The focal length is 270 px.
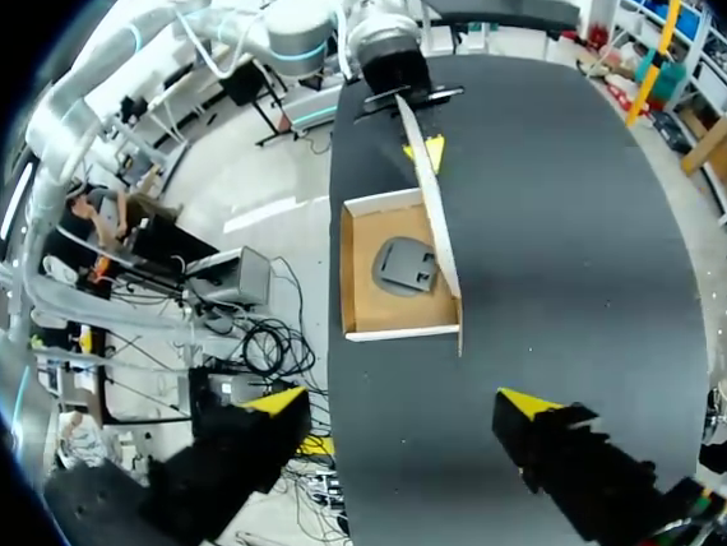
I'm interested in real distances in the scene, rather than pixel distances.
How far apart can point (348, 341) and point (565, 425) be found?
0.329 metres

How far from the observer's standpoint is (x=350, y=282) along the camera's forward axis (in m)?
0.378

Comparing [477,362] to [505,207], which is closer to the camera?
[477,362]

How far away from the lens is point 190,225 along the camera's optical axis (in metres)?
1.851

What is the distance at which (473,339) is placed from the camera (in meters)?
0.316

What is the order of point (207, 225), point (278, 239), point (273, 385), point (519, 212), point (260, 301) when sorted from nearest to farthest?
point (519, 212) < point (273, 385) < point (260, 301) < point (278, 239) < point (207, 225)

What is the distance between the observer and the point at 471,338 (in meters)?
0.317

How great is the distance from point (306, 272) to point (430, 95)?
102.6 centimetres

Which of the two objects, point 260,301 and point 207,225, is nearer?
point 260,301

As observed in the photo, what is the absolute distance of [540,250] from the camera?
32.3cm

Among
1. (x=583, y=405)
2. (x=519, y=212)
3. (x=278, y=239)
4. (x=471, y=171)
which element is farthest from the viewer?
(x=278, y=239)

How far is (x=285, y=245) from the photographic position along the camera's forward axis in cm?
141.4

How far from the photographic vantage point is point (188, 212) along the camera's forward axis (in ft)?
6.355

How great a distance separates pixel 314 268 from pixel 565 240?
1.033 m

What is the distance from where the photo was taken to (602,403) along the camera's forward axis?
0.225 metres

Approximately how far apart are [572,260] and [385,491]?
432 millimetres

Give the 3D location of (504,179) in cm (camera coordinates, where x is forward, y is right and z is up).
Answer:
(37.4, 22.4, 15.8)

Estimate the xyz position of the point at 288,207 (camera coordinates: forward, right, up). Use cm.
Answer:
(150.9, -44.6, 38.8)

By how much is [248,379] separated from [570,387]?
1.112 m

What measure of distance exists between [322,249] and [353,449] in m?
1.091

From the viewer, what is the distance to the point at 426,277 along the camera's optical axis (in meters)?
0.347

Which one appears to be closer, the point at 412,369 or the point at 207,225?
the point at 412,369

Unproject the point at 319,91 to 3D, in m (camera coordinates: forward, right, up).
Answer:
(1.370, -0.310, 1.126)
